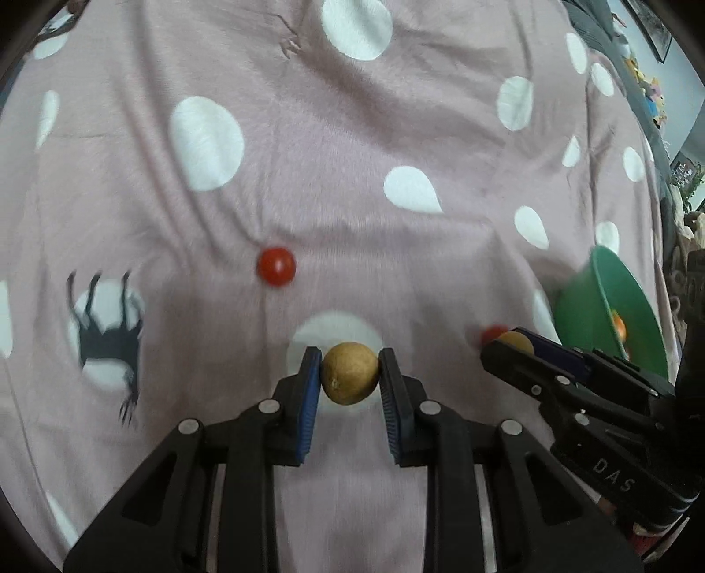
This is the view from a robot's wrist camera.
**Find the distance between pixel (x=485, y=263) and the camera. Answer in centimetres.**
Maybe 22.7 centimetres.

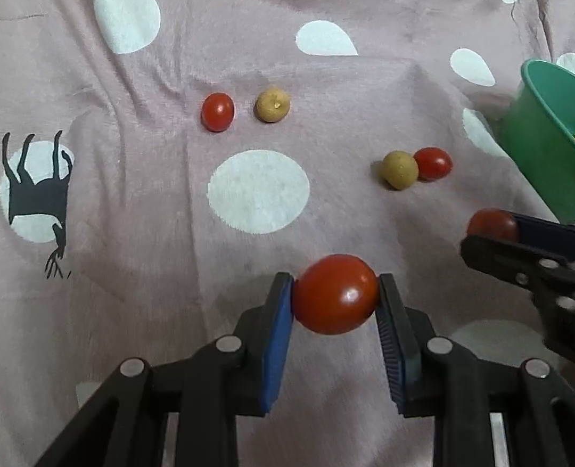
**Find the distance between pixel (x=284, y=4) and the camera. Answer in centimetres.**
Maybe 26.2 centimetres.

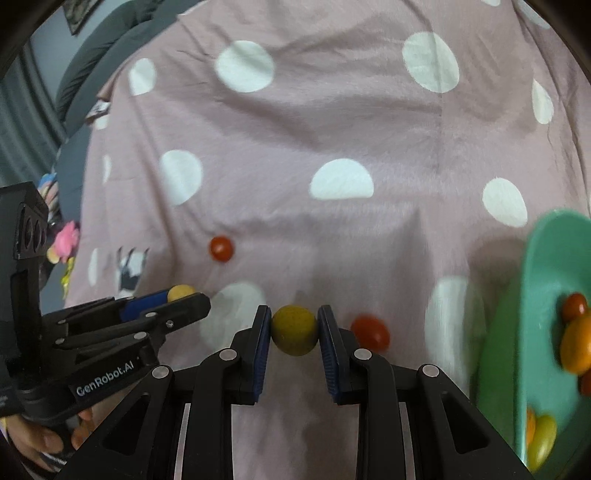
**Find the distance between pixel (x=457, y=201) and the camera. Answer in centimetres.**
Maybe 19.7 centimetres.

